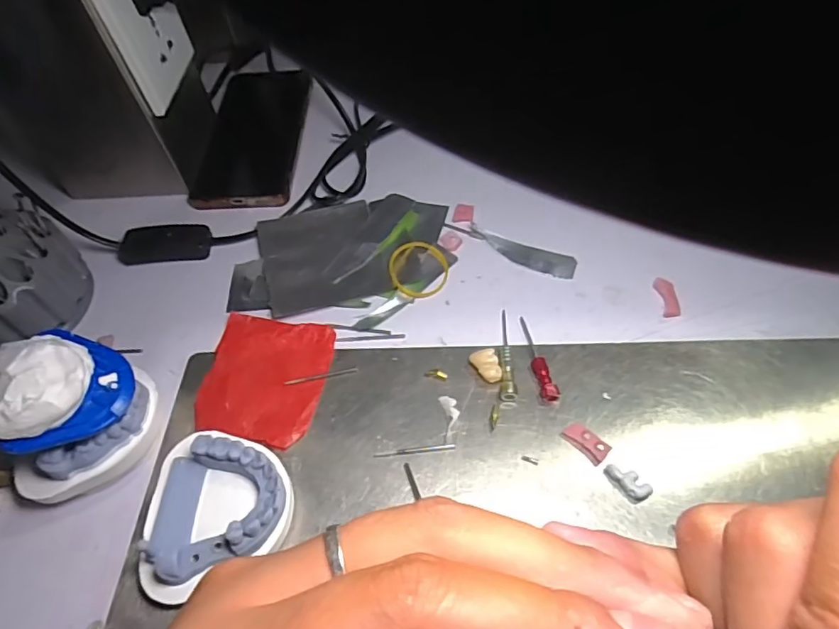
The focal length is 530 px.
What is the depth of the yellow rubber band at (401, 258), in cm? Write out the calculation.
Edge pixels: (388, 270), (449, 270)
Actual size across the view: about 4.1 cm
Size in pixels = 449 - 388 = 61 px
Distance from the camera = focal length * actual size / size in pixels = 530 * 4.1 / 61 = 35.6 cm
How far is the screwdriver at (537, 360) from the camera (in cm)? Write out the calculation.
Edge pixels: (519, 317), (556, 401)
Actual size across the view: about 5.4 cm
Size in pixels = sqrt((556 - 519)^2 + (401 - 317)^2) = 92 px
Distance from the camera = focal length * actual size / size in pixels = 530 * 5.4 / 92 = 31.1 cm
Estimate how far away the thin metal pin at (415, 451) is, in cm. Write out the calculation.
Edge pixels: (373, 455), (456, 446)
Actual size across the view: about 4.5 cm
Size in pixels = sqrt((456 - 373)^2 + (455 - 446)^2) = 83 px
Distance from the camera = focal length * actual size / size in pixels = 530 * 4.5 / 83 = 28.7 cm
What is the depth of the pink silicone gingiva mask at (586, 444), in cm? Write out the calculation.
Edge pixels: (567, 426), (605, 458)
Actual size across the view: about 2.6 cm
Size in pixels = sqrt((605 - 567)^2 + (458 - 426)^2) = 50 px
Distance from the camera = focal length * actual size / size in pixels = 530 * 2.6 / 50 = 27.6 cm
